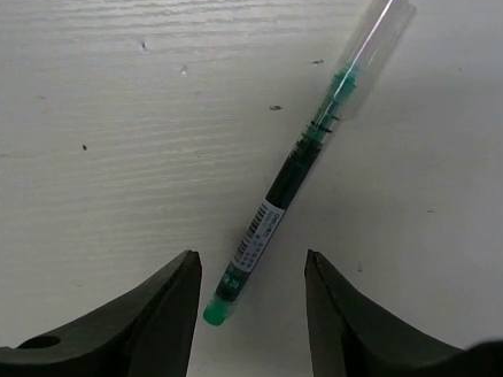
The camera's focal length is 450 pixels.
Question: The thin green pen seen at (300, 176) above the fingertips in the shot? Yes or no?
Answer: yes

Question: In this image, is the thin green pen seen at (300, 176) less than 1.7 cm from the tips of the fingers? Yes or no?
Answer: no

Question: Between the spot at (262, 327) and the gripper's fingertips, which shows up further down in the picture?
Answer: the spot at (262, 327)

